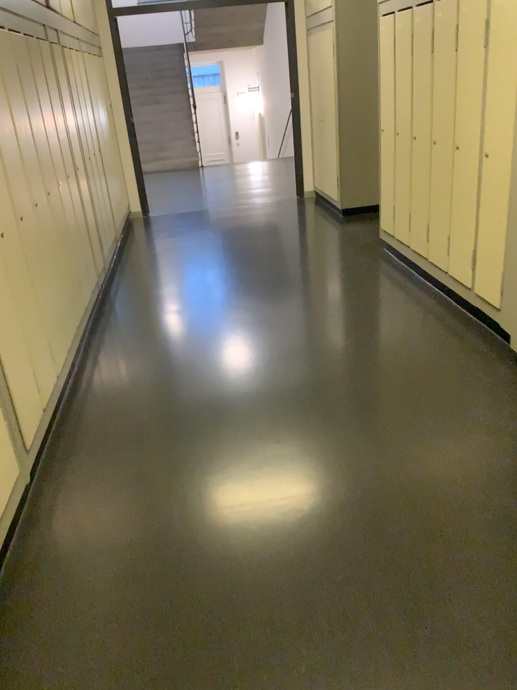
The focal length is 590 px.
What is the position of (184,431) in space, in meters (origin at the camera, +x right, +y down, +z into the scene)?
(-0.34, 0.40, 2.74)

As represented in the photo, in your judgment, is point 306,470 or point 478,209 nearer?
point 306,470

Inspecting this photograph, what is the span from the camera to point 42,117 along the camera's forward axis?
10.6ft

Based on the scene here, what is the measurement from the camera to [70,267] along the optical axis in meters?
3.43

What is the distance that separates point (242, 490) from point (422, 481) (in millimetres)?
693

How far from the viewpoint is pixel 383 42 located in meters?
4.19

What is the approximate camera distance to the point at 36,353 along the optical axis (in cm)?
255

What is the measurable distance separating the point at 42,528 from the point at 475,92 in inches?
115

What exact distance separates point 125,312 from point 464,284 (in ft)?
7.53

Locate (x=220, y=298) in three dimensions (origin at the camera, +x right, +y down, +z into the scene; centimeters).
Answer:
(-28, -34, 429)

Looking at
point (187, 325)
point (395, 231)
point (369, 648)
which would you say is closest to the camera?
point (369, 648)

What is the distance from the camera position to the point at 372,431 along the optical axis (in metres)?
2.60

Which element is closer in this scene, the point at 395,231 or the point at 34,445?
the point at 34,445

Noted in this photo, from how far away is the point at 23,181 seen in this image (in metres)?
2.65

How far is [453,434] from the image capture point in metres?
2.51

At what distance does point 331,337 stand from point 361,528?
5.35 ft

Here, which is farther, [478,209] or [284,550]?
[478,209]

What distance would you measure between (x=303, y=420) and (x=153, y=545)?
3.11ft

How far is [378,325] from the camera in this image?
11.8ft

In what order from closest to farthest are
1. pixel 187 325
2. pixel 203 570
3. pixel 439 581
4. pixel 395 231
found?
pixel 439 581 → pixel 203 570 → pixel 187 325 → pixel 395 231

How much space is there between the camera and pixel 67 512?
2.28 meters

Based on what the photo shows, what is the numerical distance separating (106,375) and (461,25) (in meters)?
2.71

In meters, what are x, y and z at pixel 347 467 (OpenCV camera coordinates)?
(0.36, 0.49, 2.38)
